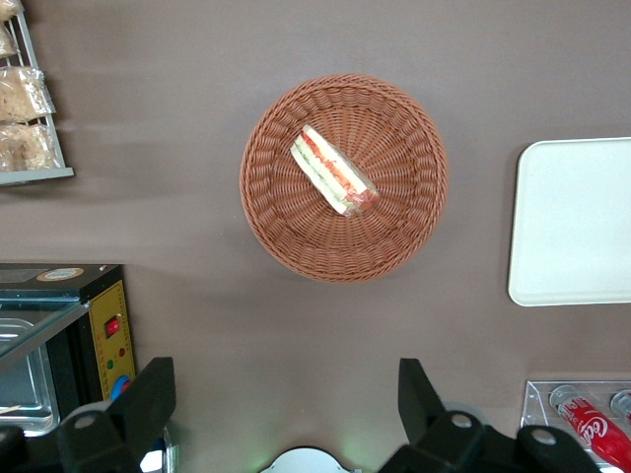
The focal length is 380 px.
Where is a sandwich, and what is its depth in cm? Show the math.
Position in the image: (333, 170)
Edge pixels: (316, 187), (347, 157)
Apparent span = sqrt((347 - 316)**2 + (187 - 157)**2) = 43 px
Actual span ~ 5.6 cm
Distance from the camera = focal length * actual span / apparent span = 380 * 5.6 / 43 = 49.5 cm
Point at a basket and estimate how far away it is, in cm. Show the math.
Position in the image: (266, 197)
Edge pixels: (240, 178), (448, 178)
Apparent span = 448 - 240 = 208 px
Actual span ~ 29.3 cm
Distance from the camera = focal length * actual span / apparent span = 380 * 29.3 / 208 = 53.5 cm
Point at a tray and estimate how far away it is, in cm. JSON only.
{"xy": [577, 222], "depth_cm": 60.1}
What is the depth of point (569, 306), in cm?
64.0
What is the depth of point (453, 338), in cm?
66.0
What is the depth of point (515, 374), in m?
0.675
